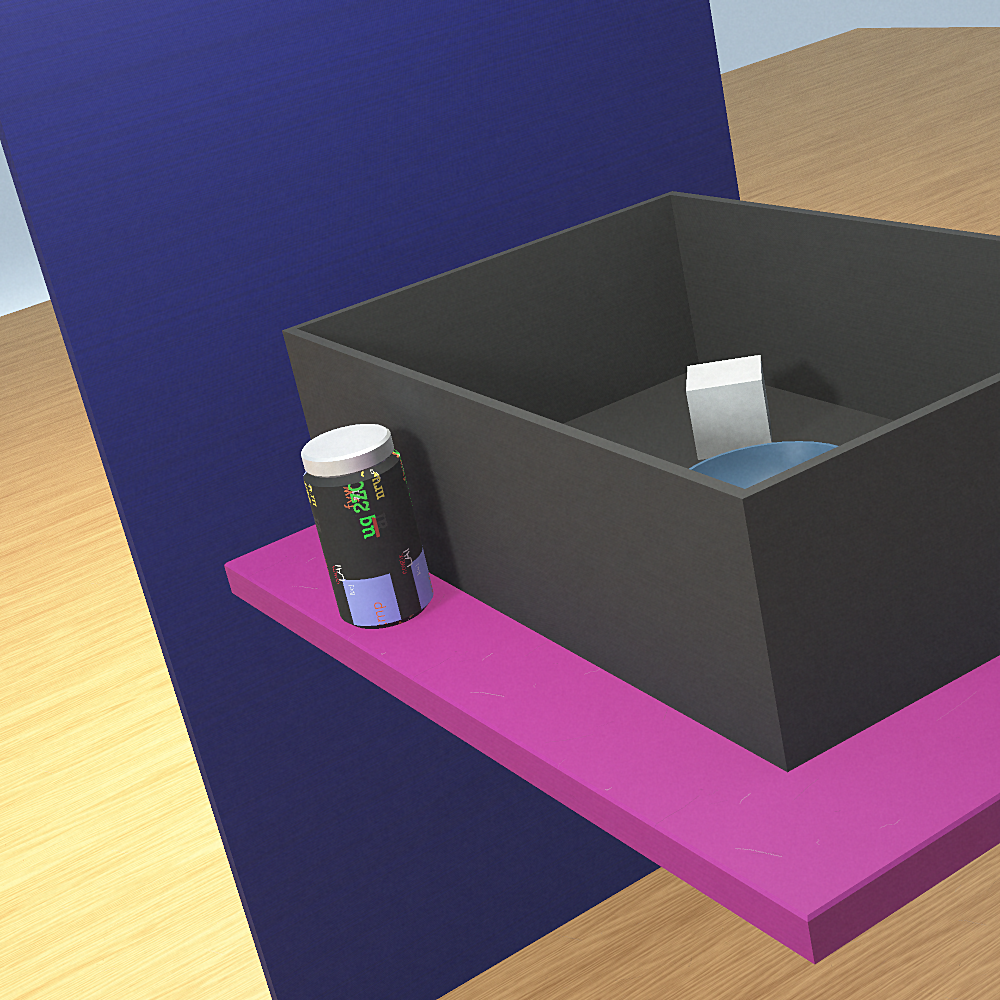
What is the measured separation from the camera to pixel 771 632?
3.079 feet

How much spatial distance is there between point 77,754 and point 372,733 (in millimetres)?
994

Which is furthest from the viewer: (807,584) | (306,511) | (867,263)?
(306,511)

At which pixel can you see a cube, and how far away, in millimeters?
[728,405], 1389 millimeters

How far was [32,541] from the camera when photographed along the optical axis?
353.2 centimetres

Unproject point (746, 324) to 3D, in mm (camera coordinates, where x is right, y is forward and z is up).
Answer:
(219, 1531, 156)

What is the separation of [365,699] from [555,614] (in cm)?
65.8

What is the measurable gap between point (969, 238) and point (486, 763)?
0.865 m

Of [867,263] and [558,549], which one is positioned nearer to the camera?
[558,549]

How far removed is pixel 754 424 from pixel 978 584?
15.81 inches

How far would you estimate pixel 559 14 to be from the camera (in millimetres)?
1722

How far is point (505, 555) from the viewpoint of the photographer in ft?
3.903

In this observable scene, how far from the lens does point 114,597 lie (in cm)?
317.0

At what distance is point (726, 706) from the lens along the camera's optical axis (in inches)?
39.44

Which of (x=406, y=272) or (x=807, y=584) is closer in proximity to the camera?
(x=807, y=584)

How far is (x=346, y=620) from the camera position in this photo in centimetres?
125.5

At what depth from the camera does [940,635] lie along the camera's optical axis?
39.68 inches

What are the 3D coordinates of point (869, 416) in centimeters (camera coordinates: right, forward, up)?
(30.5, 142.2, 6.9)
